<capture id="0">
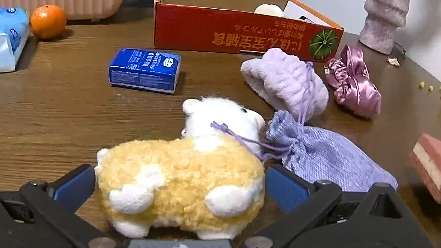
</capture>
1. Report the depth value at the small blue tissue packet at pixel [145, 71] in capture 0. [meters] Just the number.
0.280
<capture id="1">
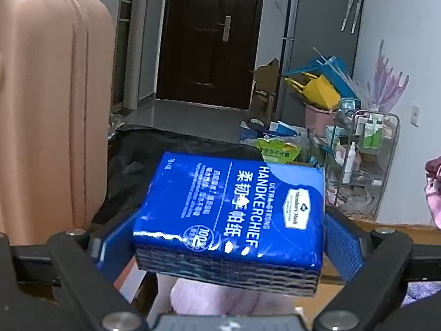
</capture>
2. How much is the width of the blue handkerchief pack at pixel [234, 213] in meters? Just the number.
0.067
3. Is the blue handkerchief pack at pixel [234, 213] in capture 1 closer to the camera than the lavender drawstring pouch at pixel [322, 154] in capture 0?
Yep.
